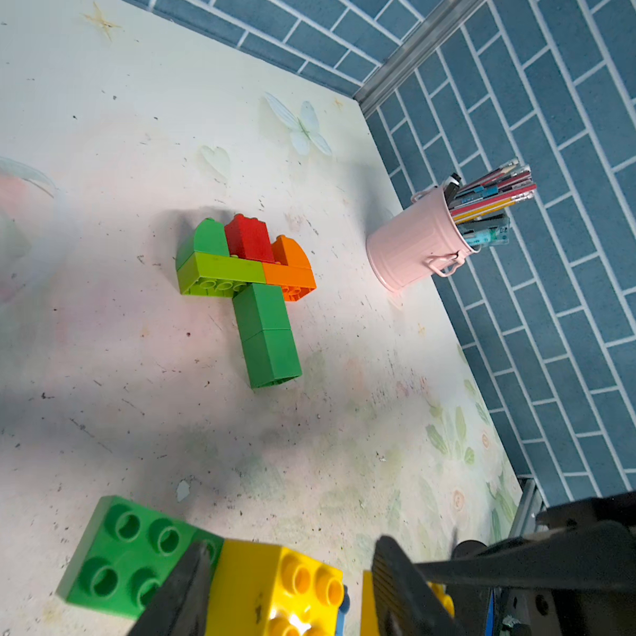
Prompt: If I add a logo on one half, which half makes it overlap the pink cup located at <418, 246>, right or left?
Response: right

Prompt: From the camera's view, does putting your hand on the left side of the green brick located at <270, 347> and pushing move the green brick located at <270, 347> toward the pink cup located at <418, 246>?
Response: yes

